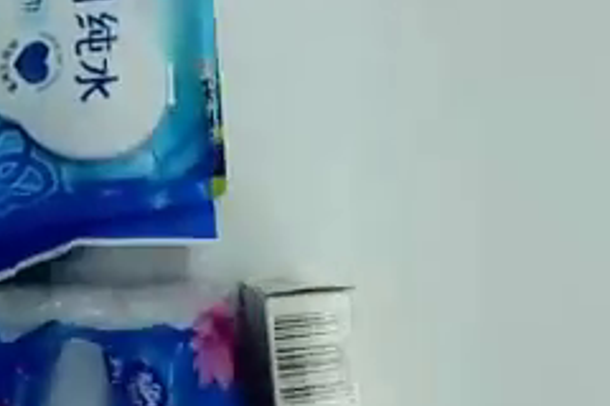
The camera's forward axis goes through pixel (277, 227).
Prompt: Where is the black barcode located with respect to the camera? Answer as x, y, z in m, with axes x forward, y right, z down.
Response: (0.154, 0.010, 0.042)

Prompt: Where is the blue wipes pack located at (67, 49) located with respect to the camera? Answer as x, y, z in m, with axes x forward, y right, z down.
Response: (0.176, -0.075, -0.058)

